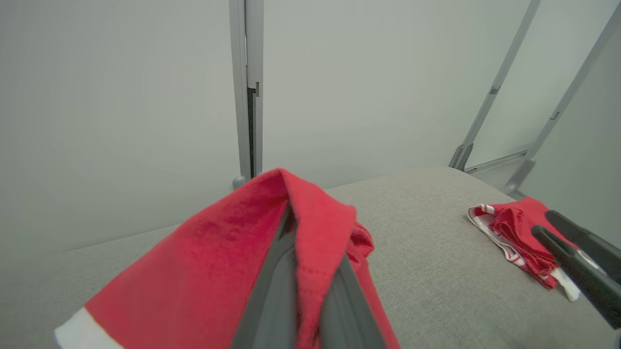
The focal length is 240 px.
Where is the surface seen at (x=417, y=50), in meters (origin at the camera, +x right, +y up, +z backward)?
(0.331, 0.415, -0.720)

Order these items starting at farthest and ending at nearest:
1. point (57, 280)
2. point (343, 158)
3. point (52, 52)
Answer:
1. point (343, 158)
2. point (52, 52)
3. point (57, 280)

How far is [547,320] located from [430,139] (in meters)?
0.841

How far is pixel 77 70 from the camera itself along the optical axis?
41.2 cm

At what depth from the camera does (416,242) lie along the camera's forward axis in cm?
36.6

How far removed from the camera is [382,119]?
82.3 cm

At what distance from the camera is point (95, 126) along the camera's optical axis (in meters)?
0.474

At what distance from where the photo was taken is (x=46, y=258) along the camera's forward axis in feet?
0.980

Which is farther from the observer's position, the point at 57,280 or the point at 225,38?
the point at 225,38

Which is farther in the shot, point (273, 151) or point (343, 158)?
point (343, 158)

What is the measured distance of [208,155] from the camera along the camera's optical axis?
0.625 metres

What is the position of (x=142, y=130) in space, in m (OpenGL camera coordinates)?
(-0.371, 0.122, -0.519)

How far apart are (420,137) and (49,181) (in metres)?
1.143

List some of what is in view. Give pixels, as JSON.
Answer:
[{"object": "garment", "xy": [204, 262]}]

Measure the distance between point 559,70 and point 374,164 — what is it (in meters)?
1.108

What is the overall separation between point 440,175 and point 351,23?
438mm

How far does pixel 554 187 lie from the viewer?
91.9 cm

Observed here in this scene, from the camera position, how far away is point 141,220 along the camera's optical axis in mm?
644
